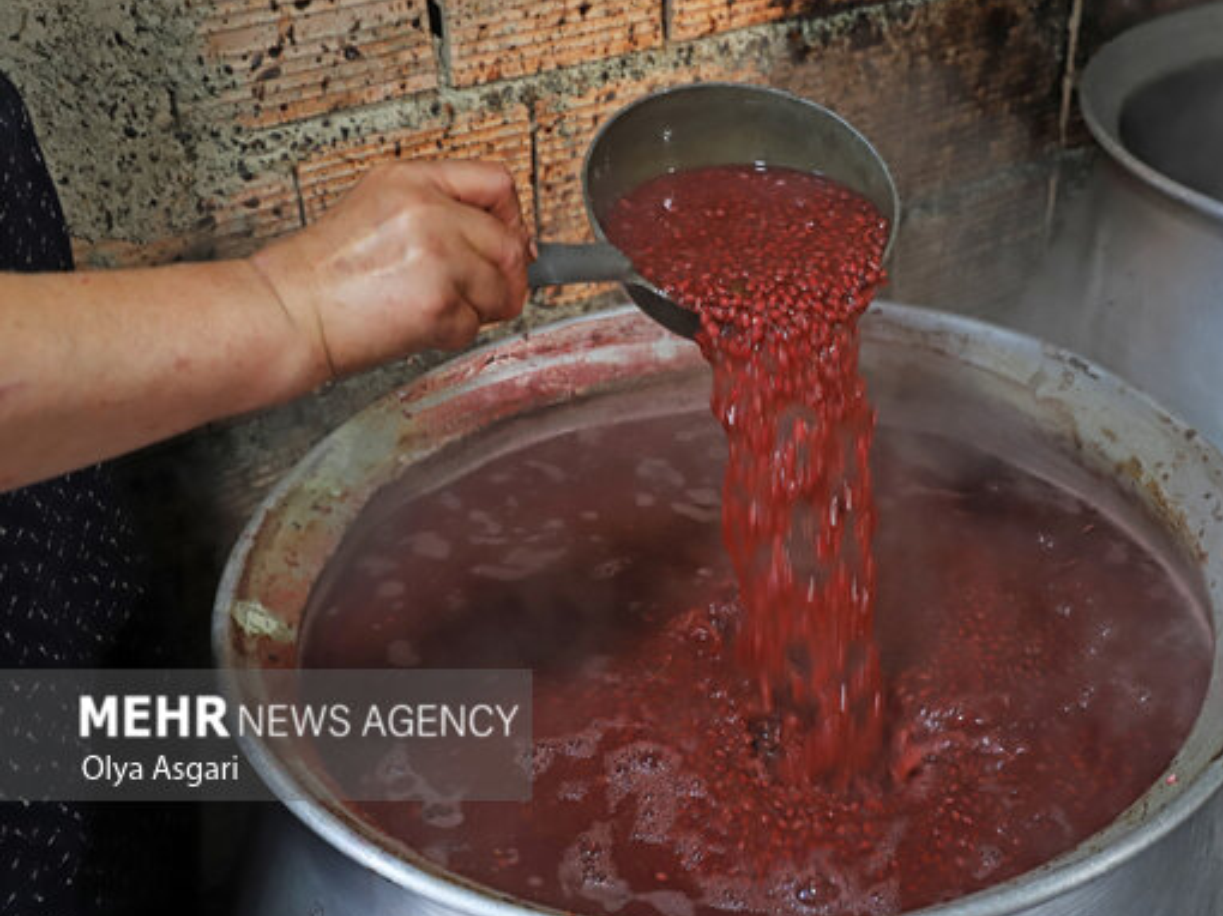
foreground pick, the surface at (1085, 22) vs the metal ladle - the metal ladle
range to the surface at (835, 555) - 1.25 meters
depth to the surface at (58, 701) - 1.26 meters
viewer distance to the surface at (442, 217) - 1.13 meters
